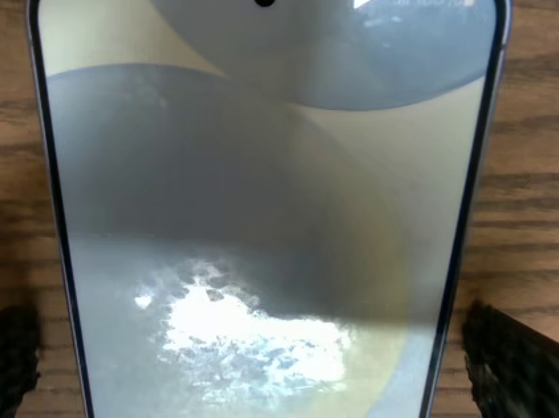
How big is the gap between the gripper tips and the phone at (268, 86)? [inches]
2.1 in
